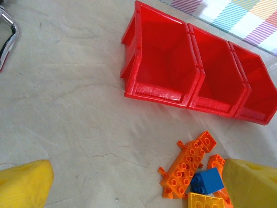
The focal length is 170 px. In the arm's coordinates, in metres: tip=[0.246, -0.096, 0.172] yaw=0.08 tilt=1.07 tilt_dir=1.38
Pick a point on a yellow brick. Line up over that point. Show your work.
Yellow brick: at (203, 201)
Where the gripper would land: (83, 191)
Gap right in the image ≈ 0.174 m
Gap up in the image ≈ -0.011 m
Image right, in the arm's axes = (cos(yaw), sin(yaw)) = (cos(0.08), sin(0.08)) = (0.997, 0.080)
Image up, in the arm's axes = (-sin(yaw), cos(yaw)) = (-0.080, 0.997)
Move = gap right · image right + gap up · image up = 0.174 · (0.997, 0.080) + (-0.011) · (-0.080, 0.997) = (0.174, 0.003) m
Goal = tip + move = (0.246, -0.096) + (0.174, 0.003) = (0.420, -0.093) m
Distance to move = √(0.174² + 0.003²) = 0.174 m
Lined up to begin with (within 0.02 m)? 0.174 ≥ 0.02, so no
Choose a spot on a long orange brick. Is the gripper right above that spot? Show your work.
Long orange brick: at (186, 166)
Where the gripper would land: (83, 191)
Gap right in the image ≈ 0.153 m
Gap up in the image ≈ 0.038 m
Image right, in the arm's axes = (cos(yaw), sin(yaw)) = (cos(0.08), sin(0.08)) = (0.997, 0.080)
Image up, in the arm's axes = (-sin(yaw), cos(yaw)) = (-0.080, 0.997)
Move = gap right · image right + gap up · image up = 0.153 · (0.997, 0.080) + 0.038 · (-0.080, 0.997) = (0.150, 0.050) m
Goal = tip + move = (0.246, -0.096) + (0.150, 0.050) = (0.396, -0.046) m
Distance to move = √(0.150² + 0.050²) = 0.158 m
Lined up (within 0.02 m)? 0.158 ≥ 0.02, so no
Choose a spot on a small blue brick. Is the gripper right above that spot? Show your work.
Small blue brick: at (208, 182)
Where the gripper would land: (83, 191)
Gap right in the image ≈ 0.179 m
Gap up in the image ≈ 0.015 m
Image right, in the arm's axes = (cos(yaw), sin(yaw)) = (cos(0.08), sin(0.08)) = (0.997, 0.080)
Image up, in the arm's axes = (-sin(yaw), cos(yaw)) = (-0.080, 0.997)
Move = gap right · image right + gap up · image up = 0.179 · (0.997, 0.080) + 0.015 · (-0.080, 0.997) = (0.177, 0.029) m
Goal = tip + move = (0.246, -0.096) + (0.177, 0.029) = (0.423, -0.067) m
Distance to move = √(0.177² + 0.029²) = 0.179 m
Lined up (within 0.02 m)? 0.179 ≥ 0.02, so no
